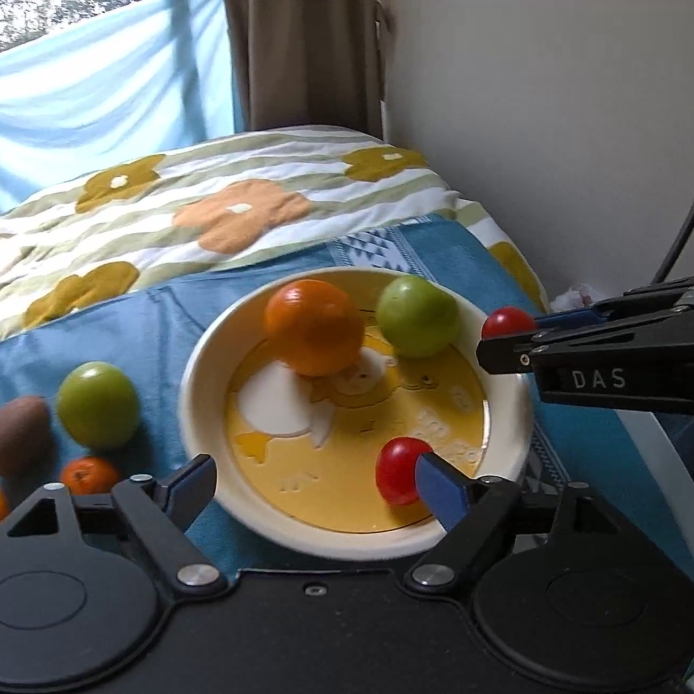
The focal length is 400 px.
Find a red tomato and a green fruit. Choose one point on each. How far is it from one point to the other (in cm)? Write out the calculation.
Red tomato: at (398, 456), depth ≈ 19.2 cm
Green fruit: at (416, 316), depth ≈ 23.4 cm
Difference in the image plane ≈ 7.8 cm
Depth difference = 23.4 - 19.2 = 4.2 cm
Distance = sqrt(difference in the image plane^2 + depth difference^2) = sqrt(7.8^2 + 4.2^2) = 8.9 cm
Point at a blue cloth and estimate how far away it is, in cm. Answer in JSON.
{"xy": [134, 80], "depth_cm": 105.7}
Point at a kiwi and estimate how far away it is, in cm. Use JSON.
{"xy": [16, 444], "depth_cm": 20.8}
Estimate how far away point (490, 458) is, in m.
0.20
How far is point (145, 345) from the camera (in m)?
0.29
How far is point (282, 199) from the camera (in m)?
0.81
